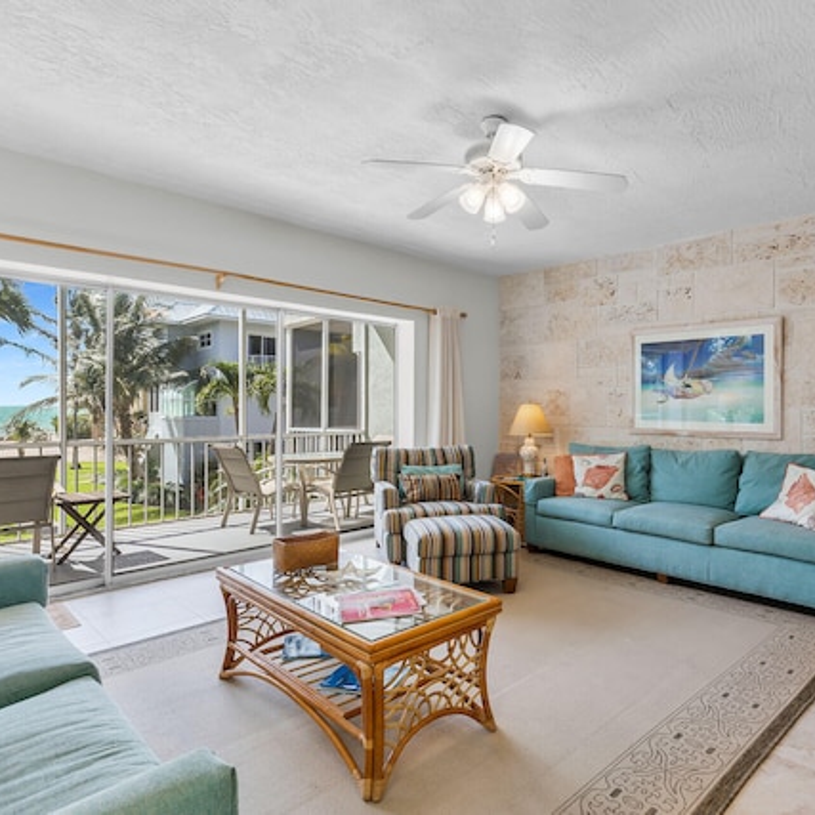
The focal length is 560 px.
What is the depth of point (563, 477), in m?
4.719
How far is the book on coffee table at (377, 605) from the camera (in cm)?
207.6
